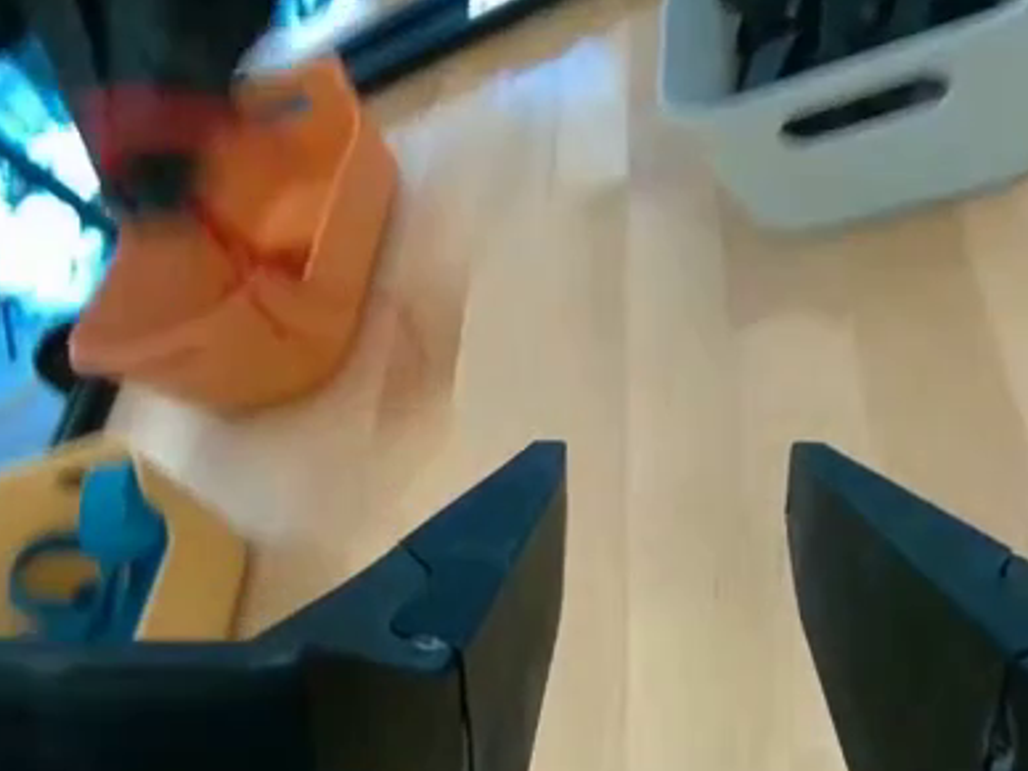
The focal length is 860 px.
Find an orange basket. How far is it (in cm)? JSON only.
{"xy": [221, 316], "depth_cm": 40.3}
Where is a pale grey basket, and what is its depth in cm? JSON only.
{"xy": [949, 147], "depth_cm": 30.6}
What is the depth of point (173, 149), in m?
0.192
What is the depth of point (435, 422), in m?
0.404
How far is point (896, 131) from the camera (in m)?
0.301
